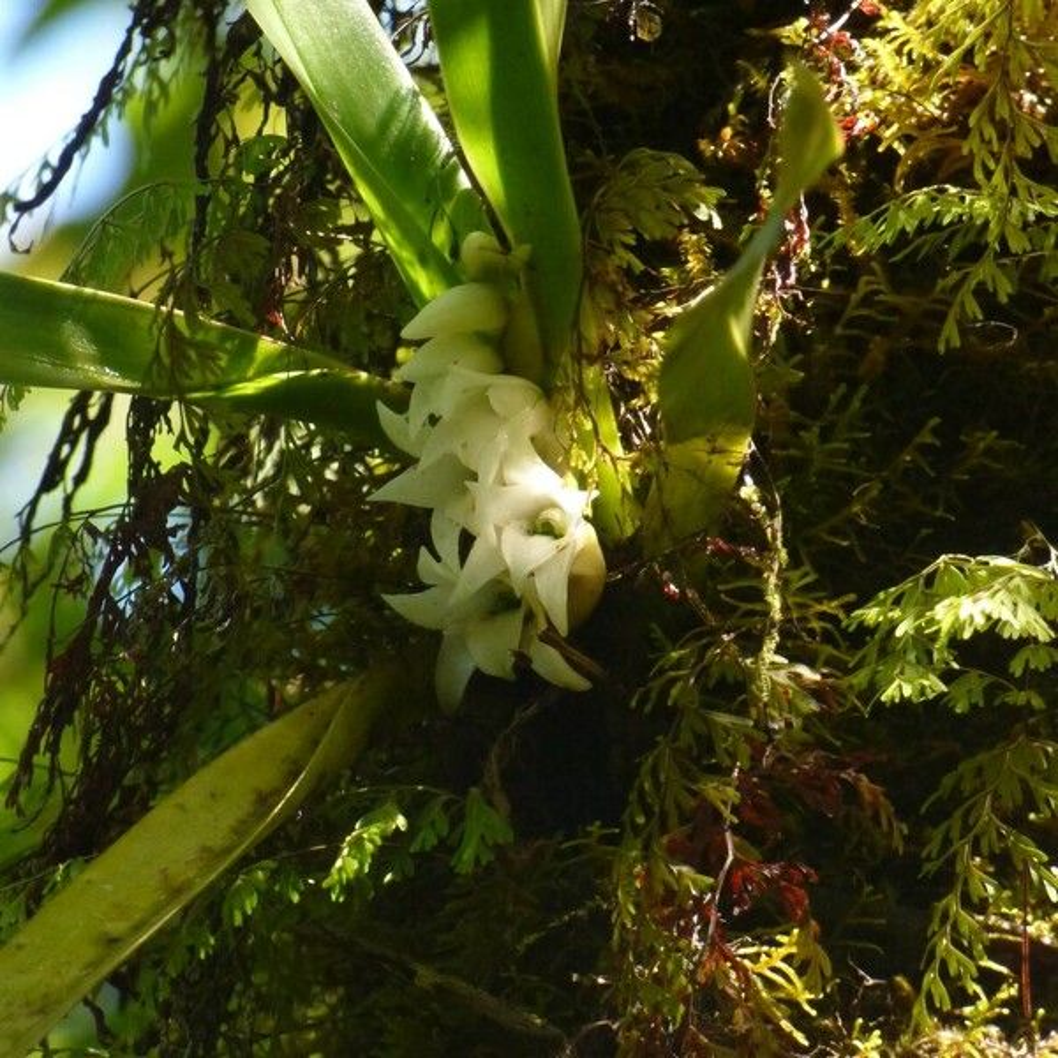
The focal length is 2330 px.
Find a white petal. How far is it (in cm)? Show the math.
Pixel: (459, 312)
Edges: (401, 332), (505, 300)
Size in pixels = sqrt((505 - 401)^2 + (332 - 300)^2) = 109 px
True size ≈ 2.3 cm
Depth = focal length * true size / size in pixels = 2330 * 2.3 / 109 = 49.2 cm
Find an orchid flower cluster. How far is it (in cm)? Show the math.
Pixel: (489, 491)
Edges: (464, 244), (514, 674)
Size in pixels = sqrt((514 - 464)^2 + (674 - 244)^2) = 433 px
True size ≈ 9.3 cm
Depth = focal length * true size / size in pixels = 2330 * 9.3 / 433 = 50.0 cm
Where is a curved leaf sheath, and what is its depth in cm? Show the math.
Pixel: (725, 346)
Edges: (658, 551), (813, 78)
Size in pixels = sqrt((813 - 658)^2 + (551 - 78)^2) = 498 px
True size ≈ 10.3 cm
Depth = focal length * true size / size in pixels = 2330 * 10.3 / 498 = 48.2 cm
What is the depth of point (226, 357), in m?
0.523
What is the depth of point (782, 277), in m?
0.534
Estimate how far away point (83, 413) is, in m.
0.617
